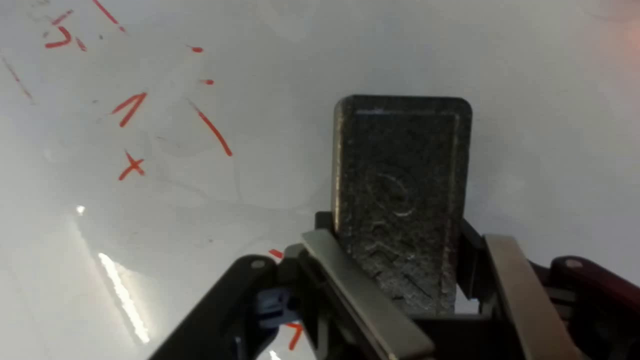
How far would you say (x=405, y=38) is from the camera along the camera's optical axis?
0.221 m

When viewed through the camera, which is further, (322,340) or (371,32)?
(371,32)

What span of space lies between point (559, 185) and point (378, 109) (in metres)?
0.136

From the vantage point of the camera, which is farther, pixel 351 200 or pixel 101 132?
pixel 101 132

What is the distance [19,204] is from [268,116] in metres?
0.161

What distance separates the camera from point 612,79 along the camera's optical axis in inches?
8.24

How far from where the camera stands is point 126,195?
0.219 metres

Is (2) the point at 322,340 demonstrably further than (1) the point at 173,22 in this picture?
No

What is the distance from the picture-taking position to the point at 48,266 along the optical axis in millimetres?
218

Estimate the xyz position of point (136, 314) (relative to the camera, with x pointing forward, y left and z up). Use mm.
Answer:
(211, 107, -76)

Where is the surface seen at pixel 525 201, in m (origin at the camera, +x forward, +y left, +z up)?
(0.206, -0.114, -0.011)

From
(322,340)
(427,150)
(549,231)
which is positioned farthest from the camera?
(549,231)

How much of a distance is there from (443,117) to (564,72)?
127 millimetres

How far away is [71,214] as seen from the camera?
0.220m

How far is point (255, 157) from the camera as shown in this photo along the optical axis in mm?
216

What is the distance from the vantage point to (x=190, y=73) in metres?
0.226

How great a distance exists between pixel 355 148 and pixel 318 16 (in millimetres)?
129

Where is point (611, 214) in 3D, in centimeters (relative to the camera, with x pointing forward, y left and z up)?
(20.2, -15.9, -1.8)

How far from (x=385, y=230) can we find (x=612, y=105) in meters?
0.167

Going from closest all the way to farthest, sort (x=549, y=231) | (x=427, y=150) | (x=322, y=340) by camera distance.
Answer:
(x=322, y=340), (x=427, y=150), (x=549, y=231)

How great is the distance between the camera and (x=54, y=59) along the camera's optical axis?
0.233 metres

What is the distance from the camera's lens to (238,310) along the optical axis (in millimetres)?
92

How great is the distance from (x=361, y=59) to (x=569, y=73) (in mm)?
119
